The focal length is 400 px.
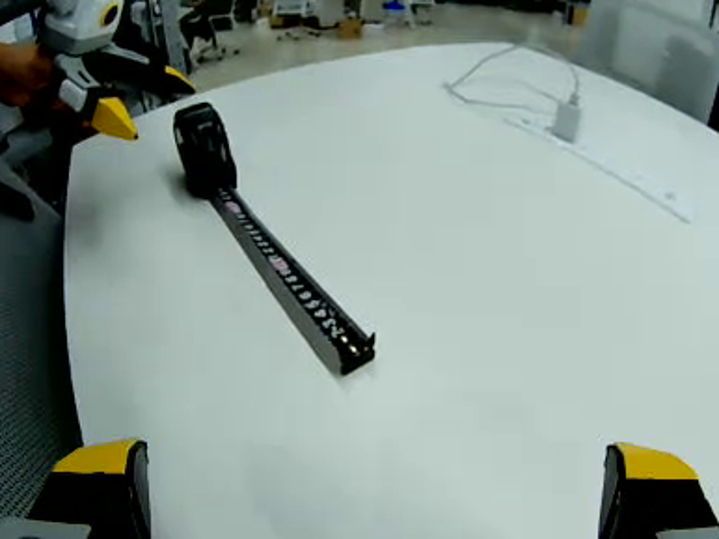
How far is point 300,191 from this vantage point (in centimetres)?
36.2

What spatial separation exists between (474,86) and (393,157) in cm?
29.1

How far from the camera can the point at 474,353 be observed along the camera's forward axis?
234 mm

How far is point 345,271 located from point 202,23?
15.109 feet

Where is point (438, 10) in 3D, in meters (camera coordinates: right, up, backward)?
(1.064, 3.574, -4.525)

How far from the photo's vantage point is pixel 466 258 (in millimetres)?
294

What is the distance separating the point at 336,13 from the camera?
389.0 cm

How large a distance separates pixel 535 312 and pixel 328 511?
0.606 ft

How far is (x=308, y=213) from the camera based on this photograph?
33.9cm

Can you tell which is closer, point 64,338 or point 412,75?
point 64,338

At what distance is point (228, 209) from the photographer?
1.123 ft

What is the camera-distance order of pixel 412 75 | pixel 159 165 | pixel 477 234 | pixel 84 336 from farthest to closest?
pixel 412 75, pixel 159 165, pixel 477 234, pixel 84 336

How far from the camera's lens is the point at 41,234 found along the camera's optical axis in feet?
1.073

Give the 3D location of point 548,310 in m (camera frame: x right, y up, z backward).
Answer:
(0.132, -0.030, -0.254)

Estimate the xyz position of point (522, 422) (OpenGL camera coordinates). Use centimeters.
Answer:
(9.1, -8.8, -19.8)

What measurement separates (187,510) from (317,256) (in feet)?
0.659

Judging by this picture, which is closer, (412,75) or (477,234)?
(477,234)

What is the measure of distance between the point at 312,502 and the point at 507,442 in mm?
108

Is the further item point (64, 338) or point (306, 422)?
point (64, 338)

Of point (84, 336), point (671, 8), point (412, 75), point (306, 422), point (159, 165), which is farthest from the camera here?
point (671, 8)

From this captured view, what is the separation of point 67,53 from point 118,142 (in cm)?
27.5

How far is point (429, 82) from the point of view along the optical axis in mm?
580

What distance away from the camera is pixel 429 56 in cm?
70.7
